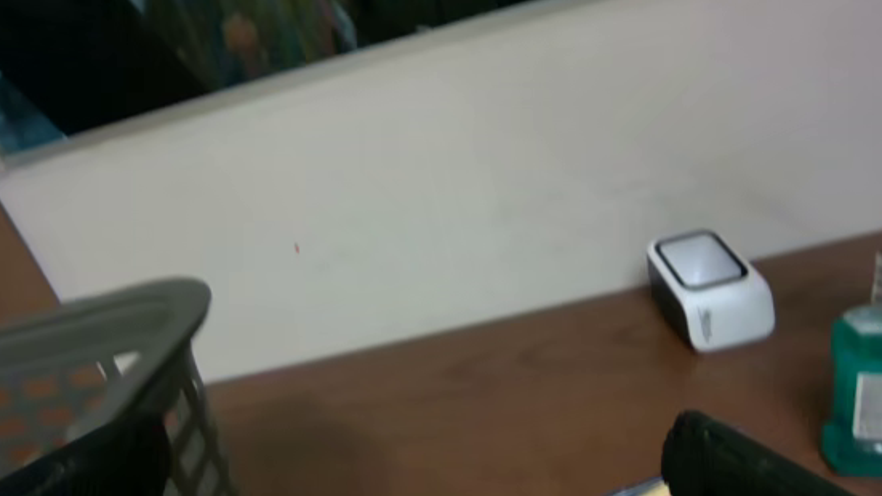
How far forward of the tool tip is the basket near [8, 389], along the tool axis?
0.196 metres ahead.
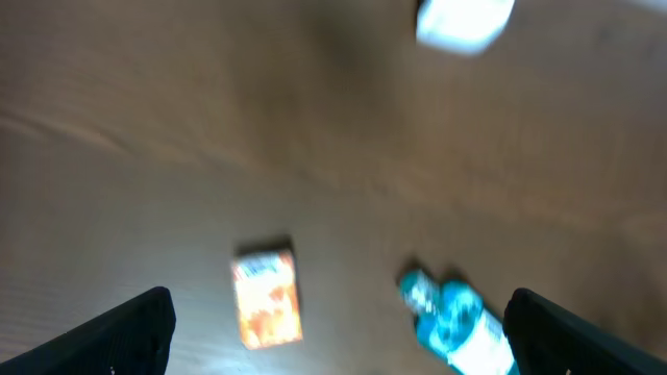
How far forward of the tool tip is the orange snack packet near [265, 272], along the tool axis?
0.159 metres ahead.
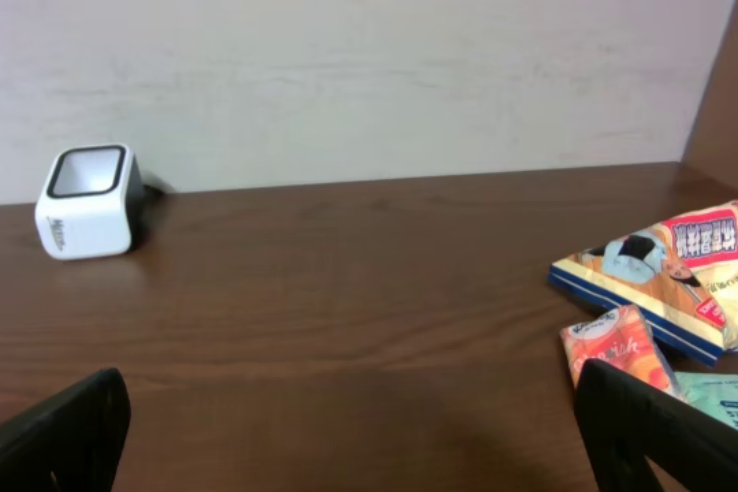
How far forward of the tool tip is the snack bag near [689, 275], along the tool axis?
0.204 metres ahead.
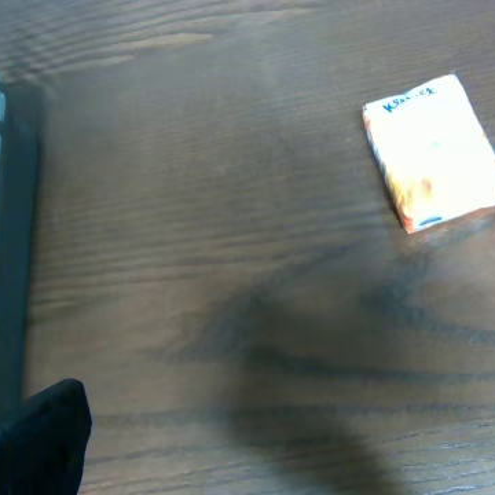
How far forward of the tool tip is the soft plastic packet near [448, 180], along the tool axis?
0.146 metres ahead.
